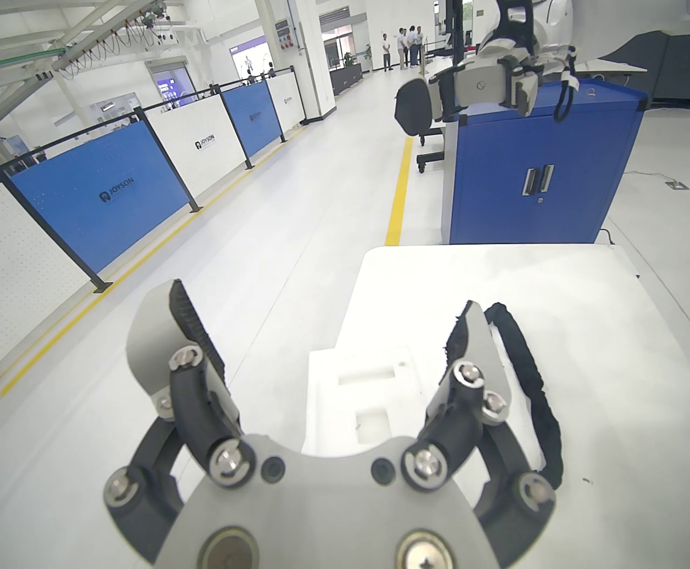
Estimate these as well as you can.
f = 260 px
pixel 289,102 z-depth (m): 4.89
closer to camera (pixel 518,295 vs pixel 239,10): pixel 518,295
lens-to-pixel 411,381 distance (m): 0.42
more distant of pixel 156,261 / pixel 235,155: pixel 235,155
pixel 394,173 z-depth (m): 2.63
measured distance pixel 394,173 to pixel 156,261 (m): 2.54
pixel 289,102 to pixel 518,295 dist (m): 5.82
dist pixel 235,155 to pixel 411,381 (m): 4.28
